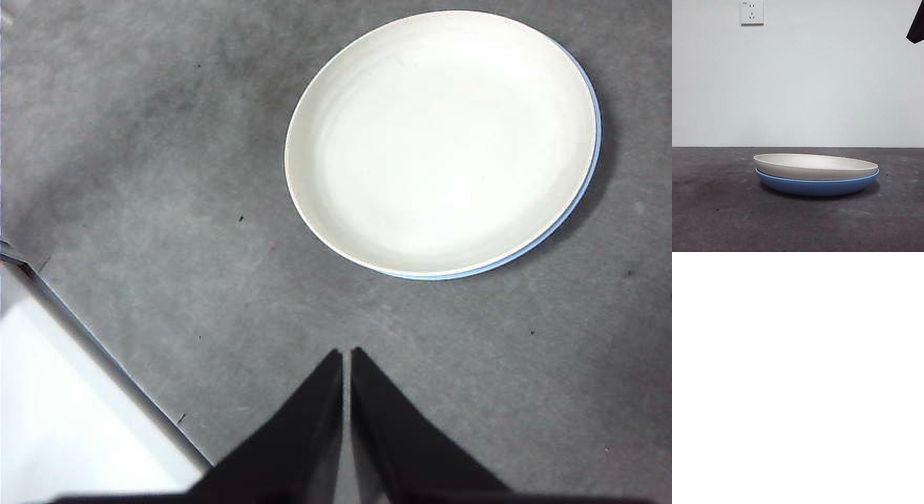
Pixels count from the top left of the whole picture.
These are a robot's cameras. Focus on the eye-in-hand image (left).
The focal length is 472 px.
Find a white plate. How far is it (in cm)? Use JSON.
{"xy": [441, 142], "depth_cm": 34.3}
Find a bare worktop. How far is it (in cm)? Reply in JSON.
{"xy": [147, 189], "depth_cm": 43.3}
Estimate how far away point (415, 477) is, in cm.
6.9
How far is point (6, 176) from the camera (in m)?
0.511
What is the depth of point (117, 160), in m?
0.458
